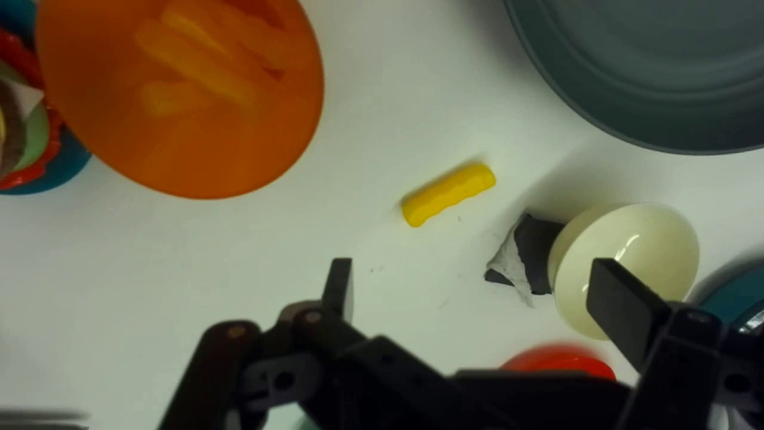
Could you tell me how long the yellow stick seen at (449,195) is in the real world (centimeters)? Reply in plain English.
The maximum extent of the yellow stick seen at (449,195) is roughly 5.3cm.
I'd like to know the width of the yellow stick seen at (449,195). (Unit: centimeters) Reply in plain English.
The span of the yellow stick seen at (449,195) from edge to edge is 1.6cm.
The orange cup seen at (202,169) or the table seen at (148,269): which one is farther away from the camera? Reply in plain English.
Of the orange cup seen at (202,169) and the table seen at (148,269), the one with the larger depth is the table.
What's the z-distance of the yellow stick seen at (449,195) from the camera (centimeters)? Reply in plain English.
The distance between the lens and the yellow stick seen at (449,195) is 24.1cm.
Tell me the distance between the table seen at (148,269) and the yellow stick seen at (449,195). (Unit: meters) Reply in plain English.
In the real scene, the table seen at (148,269) and the yellow stick seen at (449,195) are separated by 0.174m, point to point.
